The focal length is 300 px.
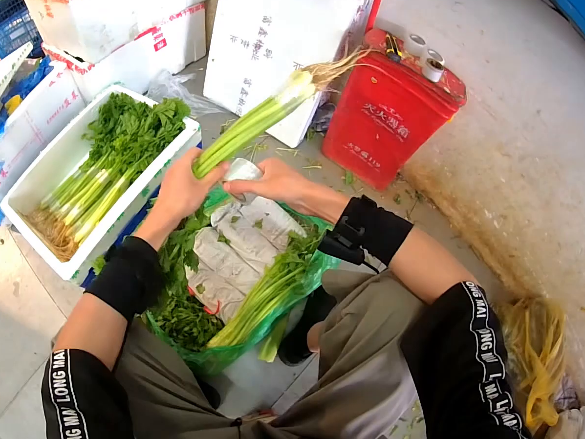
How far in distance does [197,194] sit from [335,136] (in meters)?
0.729

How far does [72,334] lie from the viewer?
0.225 m

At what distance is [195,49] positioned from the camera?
3.849 ft

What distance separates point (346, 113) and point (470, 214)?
2.058 feet

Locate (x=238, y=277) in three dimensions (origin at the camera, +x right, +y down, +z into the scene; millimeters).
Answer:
(-140, 153, 774)

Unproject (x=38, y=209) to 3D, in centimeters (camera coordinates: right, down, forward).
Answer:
(-88.9, -5.5, 77.5)

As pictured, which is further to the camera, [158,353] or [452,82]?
[452,82]

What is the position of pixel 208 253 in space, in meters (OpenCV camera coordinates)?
(-0.221, 0.089, 0.766)

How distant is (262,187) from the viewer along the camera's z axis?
0.419m

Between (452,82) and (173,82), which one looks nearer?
(452,82)

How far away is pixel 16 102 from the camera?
0.625 meters

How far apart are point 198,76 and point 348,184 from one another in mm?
811

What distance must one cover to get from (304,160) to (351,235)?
0.741m

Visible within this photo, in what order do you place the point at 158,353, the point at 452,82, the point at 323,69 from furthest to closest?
the point at 452,82 > the point at 323,69 > the point at 158,353

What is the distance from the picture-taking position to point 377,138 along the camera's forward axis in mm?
924

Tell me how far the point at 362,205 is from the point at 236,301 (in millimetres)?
476

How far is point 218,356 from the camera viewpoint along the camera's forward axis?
650 mm

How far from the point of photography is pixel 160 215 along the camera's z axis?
356 millimetres

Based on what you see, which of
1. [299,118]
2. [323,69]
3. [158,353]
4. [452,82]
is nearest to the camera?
[158,353]

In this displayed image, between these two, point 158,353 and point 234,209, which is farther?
point 234,209

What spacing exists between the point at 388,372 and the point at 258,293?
43.3 cm

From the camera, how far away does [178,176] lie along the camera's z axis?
1.277ft

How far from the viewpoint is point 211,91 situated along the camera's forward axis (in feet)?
3.571
